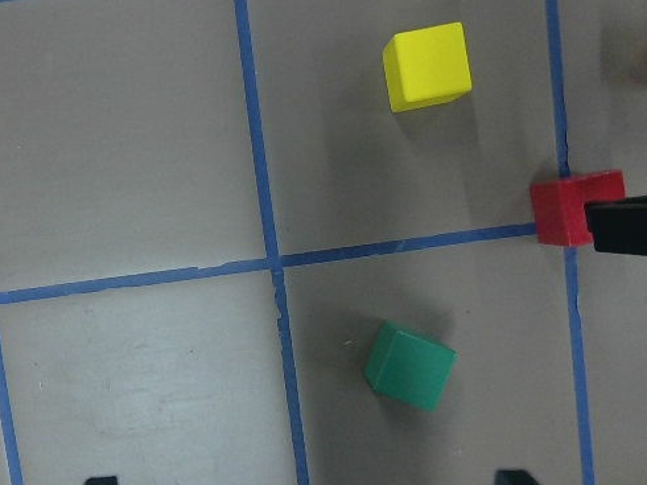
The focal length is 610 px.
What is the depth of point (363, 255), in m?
0.499
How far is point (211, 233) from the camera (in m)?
0.498
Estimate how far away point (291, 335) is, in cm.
50.6
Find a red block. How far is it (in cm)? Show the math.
Position in the image: (568, 205)
Endpoints: (575, 177), (586, 244)
Size in pixels = √((586 - 575)² + (244 - 177)²) = 68 px
Actual size ≈ 5.0 cm
Depth = focal length × actual size / size in pixels = 610 × 5.0 / 68 = 44.9 cm
